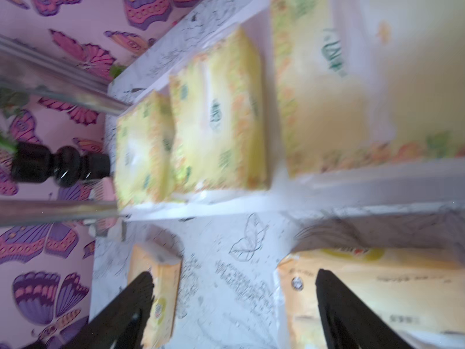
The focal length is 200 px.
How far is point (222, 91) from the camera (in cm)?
16.4
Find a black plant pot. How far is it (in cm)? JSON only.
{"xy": [37, 165], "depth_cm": 45.2}
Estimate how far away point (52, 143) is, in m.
0.58
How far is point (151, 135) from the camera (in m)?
0.22
